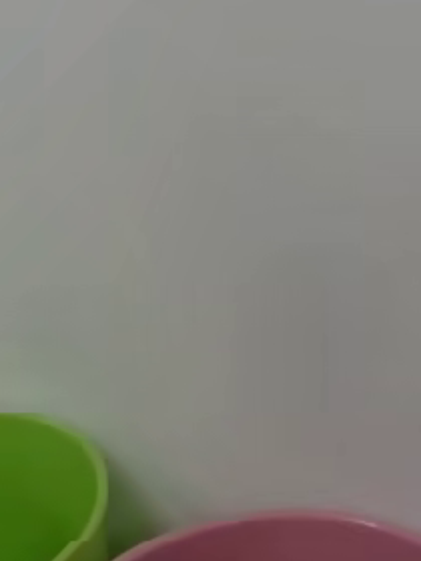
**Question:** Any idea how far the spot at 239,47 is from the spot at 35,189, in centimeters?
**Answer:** 12.7 cm

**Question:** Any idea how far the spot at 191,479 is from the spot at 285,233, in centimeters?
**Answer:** 13.7 cm

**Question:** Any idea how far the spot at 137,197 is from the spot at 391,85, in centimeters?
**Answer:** 12.0 cm

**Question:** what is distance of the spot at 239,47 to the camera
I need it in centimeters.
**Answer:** 28.5 cm

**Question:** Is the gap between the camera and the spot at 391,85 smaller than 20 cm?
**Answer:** no

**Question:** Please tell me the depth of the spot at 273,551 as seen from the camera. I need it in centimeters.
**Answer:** 31.4 cm

